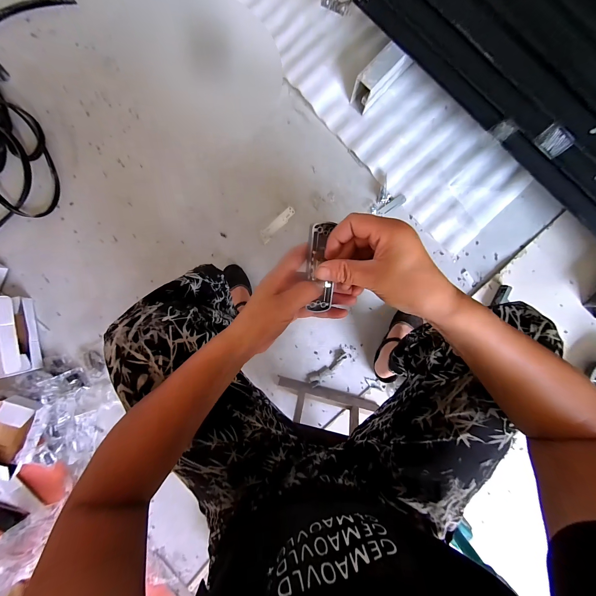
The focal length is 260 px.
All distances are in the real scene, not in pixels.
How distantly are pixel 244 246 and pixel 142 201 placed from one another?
0.346 m

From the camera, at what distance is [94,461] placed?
258mm

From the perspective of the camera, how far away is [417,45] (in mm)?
680

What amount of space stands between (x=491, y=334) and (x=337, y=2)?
90.9 cm

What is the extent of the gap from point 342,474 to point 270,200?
0.736 m

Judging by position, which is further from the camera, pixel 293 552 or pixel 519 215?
pixel 519 215

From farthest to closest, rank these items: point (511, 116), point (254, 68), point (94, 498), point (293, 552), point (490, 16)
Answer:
point (254, 68), point (511, 116), point (490, 16), point (94, 498), point (293, 552)

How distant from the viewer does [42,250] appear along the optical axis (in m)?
0.801

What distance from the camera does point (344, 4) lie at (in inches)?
27.26

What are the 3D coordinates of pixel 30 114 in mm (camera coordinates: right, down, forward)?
(-830, -570, 792)

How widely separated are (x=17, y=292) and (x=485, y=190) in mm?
1543

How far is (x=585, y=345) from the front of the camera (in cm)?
83.5

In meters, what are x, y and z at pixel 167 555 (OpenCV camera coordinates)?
(-0.406, 0.802, 0.794)

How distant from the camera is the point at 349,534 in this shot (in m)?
0.214

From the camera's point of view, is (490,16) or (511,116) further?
(511,116)

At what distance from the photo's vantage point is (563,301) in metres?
0.809

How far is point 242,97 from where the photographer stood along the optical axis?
0.801 meters

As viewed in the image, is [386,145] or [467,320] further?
[386,145]

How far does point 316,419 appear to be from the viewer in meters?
0.797

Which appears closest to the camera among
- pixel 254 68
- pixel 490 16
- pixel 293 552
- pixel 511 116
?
pixel 293 552

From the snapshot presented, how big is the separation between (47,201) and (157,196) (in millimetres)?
349

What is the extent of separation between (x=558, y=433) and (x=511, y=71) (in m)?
0.757

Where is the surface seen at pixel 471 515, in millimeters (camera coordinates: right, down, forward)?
(559, 702, 822)
